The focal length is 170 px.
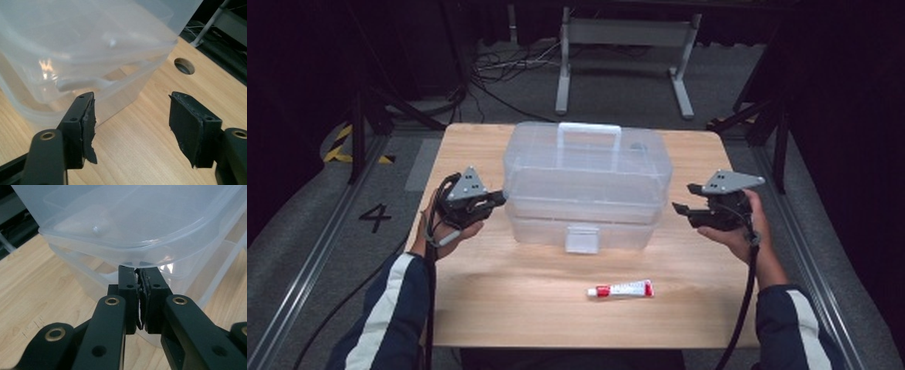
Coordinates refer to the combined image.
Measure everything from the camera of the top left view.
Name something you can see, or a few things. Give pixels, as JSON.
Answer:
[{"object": "box", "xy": [72, 62]}]

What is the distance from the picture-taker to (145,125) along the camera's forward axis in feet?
0.850

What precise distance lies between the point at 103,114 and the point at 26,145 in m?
0.101

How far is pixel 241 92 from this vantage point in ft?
1.211

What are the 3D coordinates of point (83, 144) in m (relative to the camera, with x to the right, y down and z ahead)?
(-0.018, 0.023, 0.072)

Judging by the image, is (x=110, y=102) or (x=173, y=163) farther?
(x=173, y=163)

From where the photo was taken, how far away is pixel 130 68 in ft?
1.021

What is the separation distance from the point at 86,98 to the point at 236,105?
1.153 ft

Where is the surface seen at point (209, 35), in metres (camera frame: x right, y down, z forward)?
(0.937, -0.628, 1.848)

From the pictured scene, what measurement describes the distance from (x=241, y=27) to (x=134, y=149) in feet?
5.108

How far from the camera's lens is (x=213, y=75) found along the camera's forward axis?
37.6 cm

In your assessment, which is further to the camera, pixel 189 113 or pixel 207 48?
pixel 207 48

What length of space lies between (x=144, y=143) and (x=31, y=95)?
0.176 m

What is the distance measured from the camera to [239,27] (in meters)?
1.354

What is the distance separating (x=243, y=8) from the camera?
4.798 feet

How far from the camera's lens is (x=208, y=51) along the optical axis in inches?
65.28

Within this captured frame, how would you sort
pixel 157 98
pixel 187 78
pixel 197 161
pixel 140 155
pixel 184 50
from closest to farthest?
1. pixel 197 161
2. pixel 140 155
3. pixel 157 98
4. pixel 187 78
5. pixel 184 50

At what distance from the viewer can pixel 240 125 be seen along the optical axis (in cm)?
31.1
